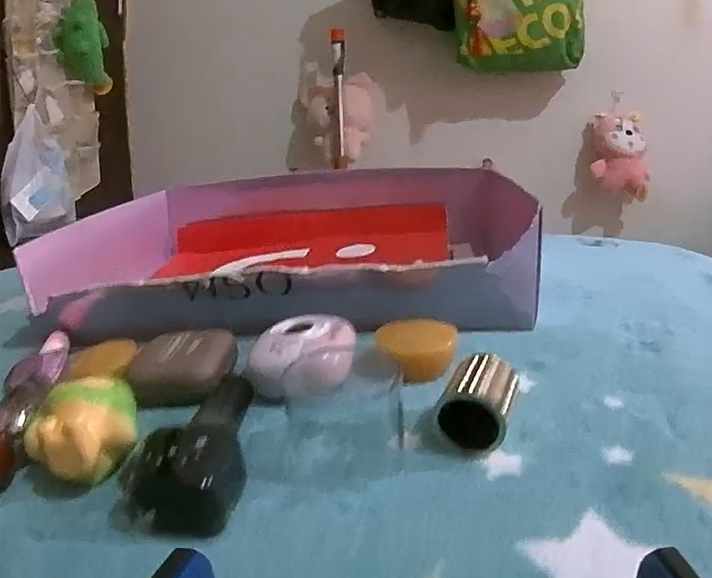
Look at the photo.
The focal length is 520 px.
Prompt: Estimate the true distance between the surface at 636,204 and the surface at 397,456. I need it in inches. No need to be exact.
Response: Just about 56 inches.

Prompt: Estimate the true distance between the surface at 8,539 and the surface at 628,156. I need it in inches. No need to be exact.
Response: Just about 56 inches.

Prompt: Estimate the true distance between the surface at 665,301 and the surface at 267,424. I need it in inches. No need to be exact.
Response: Just about 11 inches.

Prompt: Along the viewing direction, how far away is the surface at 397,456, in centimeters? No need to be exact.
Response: About 16 centimeters.

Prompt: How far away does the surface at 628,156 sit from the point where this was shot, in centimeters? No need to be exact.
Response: Roughly 119 centimeters.

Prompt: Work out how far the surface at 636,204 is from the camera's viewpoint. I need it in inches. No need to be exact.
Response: 52 inches.

